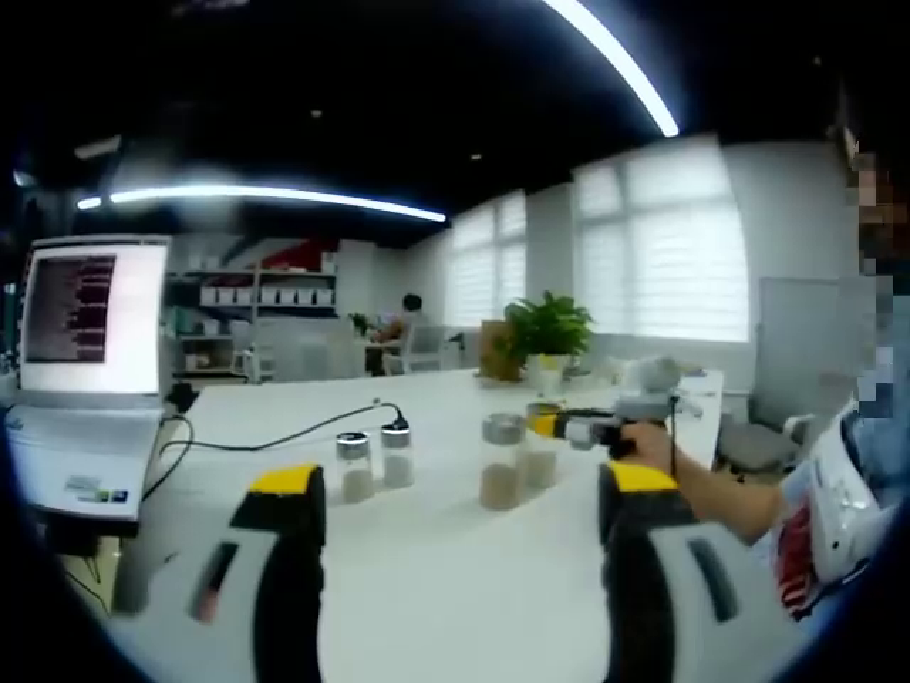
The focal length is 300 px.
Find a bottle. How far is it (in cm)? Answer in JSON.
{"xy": [504, 430], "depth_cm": 33.8}
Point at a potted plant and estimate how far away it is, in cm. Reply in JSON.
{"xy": [550, 327], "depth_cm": 104.9}
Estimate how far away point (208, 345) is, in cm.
351.3
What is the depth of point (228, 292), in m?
3.70
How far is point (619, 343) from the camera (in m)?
2.40
